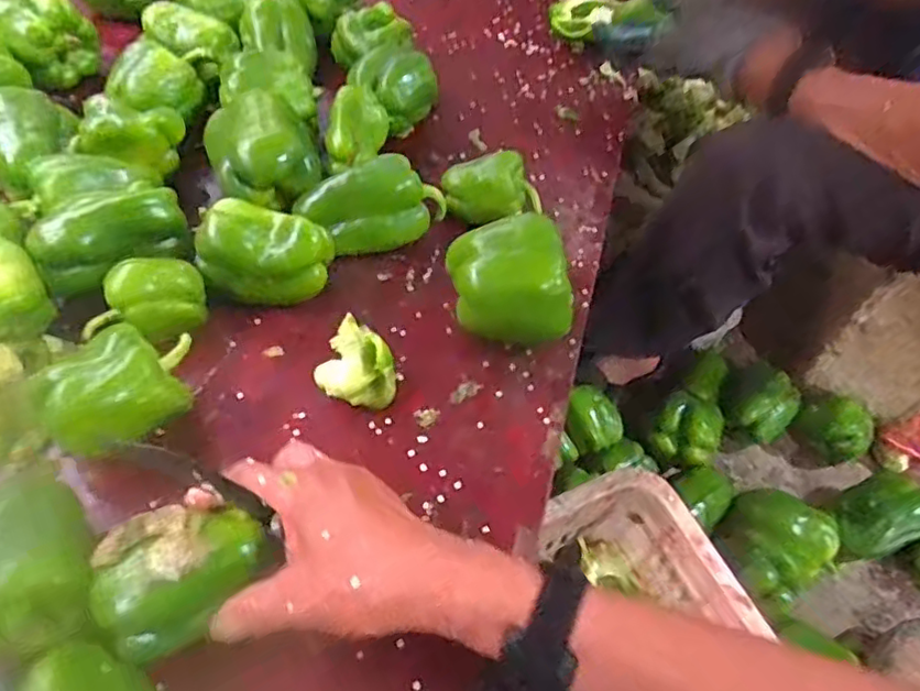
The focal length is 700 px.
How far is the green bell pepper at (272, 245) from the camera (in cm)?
57.4
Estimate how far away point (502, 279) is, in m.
0.511
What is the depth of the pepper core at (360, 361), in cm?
52.3
